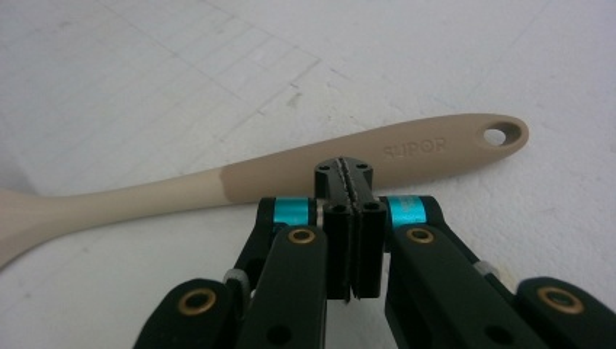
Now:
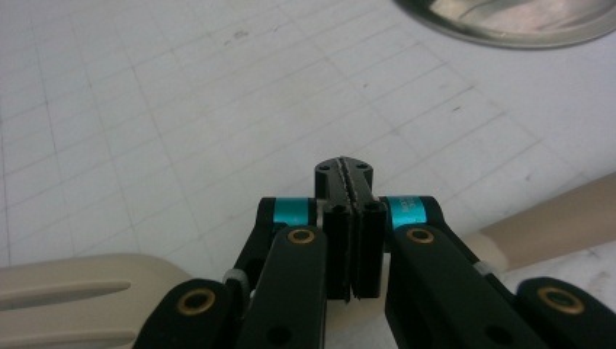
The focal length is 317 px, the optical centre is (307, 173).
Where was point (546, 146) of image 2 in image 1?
[276, 37]
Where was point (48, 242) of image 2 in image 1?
out of view
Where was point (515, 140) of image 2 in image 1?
[256, 39]
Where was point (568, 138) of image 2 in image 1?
[291, 30]
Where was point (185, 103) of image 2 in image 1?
[15, 78]
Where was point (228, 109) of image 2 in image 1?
[51, 73]
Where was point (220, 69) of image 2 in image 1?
[46, 50]
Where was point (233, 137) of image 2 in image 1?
[53, 88]
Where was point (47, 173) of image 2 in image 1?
out of view
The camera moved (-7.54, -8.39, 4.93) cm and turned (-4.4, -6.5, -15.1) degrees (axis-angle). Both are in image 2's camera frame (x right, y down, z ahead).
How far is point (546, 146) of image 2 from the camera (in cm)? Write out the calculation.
Match in image 1: (276, 37)
Lens distortion: small
Corrected for the turn = (276, 37) rotated by (4.4, 6.5, 15.1) degrees = (352, 8)
Disparity in x = 352 - 546 = -194 px
Pixels from centre = 352 - 307 = 45 px
Depth = (focal length · move right - pixels from centre · move ahead) / disparity = (317 · (-7.54) - 45 · 4.93) / (-194) = (-2390.18 - 221.85) / (-194) = -2612.03 / (-194) = 13.5 cm
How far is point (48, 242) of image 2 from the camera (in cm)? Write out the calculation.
Match in image 1: out of view, so can't triangulate
Depth by eye ≈ 12.9 cm
